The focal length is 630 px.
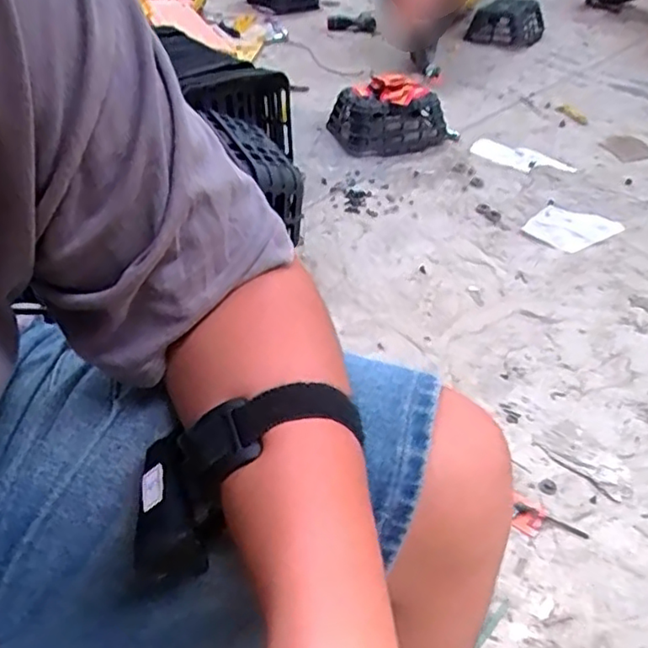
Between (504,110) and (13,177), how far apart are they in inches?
77.67

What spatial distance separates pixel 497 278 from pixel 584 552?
0.620m

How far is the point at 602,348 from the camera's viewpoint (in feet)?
3.940

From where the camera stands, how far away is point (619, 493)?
967 mm

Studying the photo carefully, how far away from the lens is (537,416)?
107.0 cm

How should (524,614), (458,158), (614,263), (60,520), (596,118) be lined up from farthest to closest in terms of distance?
1. (596,118)
2. (458,158)
3. (614,263)
4. (524,614)
5. (60,520)

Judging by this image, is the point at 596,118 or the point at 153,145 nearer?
the point at 153,145

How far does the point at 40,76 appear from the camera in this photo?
225 mm

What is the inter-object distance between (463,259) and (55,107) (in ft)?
4.067

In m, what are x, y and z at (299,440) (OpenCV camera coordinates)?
(-0.011, 0.054, 0.290)

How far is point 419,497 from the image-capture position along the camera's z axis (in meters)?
0.347

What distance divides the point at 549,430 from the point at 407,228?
60.7 cm

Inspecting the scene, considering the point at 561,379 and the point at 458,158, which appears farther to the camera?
the point at 458,158

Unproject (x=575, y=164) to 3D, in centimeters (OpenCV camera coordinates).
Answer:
(71.0, -45.1, 178.1)

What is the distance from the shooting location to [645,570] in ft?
2.868

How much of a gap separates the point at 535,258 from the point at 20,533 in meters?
1.214

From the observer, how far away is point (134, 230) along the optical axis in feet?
0.946

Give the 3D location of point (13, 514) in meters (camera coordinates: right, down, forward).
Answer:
(-0.181, 0.111, 0.368)

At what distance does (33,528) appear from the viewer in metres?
0.359

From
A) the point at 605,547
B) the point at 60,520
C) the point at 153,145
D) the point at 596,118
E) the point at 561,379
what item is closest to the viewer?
the point at 153,145

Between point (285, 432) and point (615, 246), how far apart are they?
4.365 feet

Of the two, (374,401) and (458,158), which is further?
(458,158)

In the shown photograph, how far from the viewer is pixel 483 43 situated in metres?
2.608
